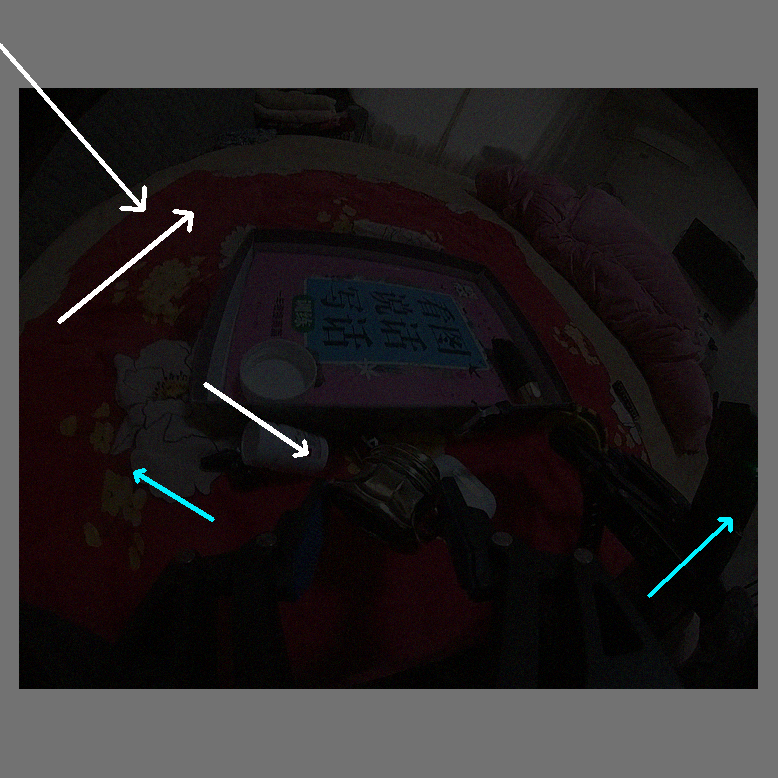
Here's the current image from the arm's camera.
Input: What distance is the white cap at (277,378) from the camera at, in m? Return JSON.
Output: {"estimate_m": 0.171}
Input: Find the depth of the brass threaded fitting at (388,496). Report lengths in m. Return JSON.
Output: {"estimate_m": 0.097}
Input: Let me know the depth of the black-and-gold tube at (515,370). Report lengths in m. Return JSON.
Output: {"estimate_m": 0.244}
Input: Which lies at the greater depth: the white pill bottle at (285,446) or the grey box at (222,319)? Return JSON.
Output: {"estimate": "grey box"}
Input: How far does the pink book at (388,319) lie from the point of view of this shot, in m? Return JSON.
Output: {"estimate_m": 0.249}
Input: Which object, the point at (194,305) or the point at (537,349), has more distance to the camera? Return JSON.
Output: {"estimate": "point at (537,349)"}
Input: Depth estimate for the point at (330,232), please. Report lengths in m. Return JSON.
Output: {"estimate_m": 0.266}
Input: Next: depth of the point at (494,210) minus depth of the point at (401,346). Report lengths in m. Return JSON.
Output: {"estimate_m": 0.587}
